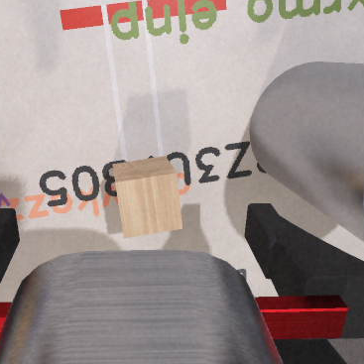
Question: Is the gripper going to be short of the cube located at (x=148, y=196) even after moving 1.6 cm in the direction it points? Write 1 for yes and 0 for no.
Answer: 1

